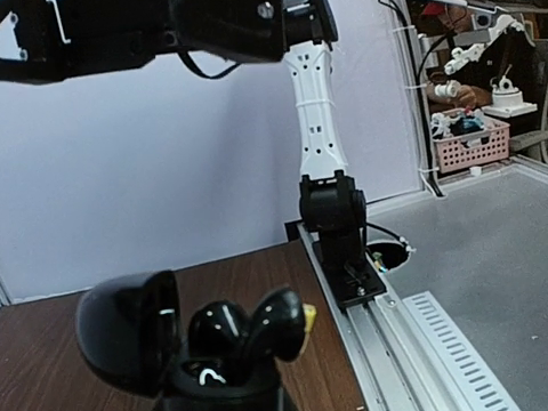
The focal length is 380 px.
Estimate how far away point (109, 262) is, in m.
0.79
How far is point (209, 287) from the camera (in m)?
0.64
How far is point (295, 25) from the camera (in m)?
0.49
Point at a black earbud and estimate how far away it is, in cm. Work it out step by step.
Pixel: (218, 327)
Edges: (188, 329), (247, 329)
Span in pixels = 247 - 188 = 59 px
Actual span ≈ 1.2 cm
Distance = focal length · actual span / span in pixels = 380 · 1.2 / 59 = 7.7 cm
